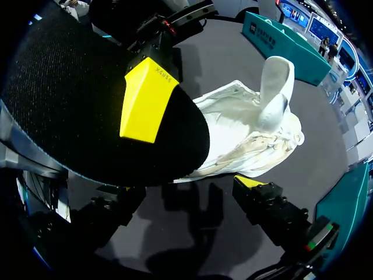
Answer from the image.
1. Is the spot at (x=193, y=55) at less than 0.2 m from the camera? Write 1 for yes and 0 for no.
0
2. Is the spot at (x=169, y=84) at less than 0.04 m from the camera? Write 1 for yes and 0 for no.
0
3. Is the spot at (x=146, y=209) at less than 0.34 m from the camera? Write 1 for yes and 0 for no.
1
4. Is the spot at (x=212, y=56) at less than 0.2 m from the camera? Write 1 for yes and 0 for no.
0
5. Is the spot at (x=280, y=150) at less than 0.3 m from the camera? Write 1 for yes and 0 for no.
1
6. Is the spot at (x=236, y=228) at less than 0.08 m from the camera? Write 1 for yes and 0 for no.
0
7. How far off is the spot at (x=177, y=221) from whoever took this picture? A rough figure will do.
0.16 m
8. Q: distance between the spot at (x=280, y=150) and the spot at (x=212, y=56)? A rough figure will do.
0.32 m
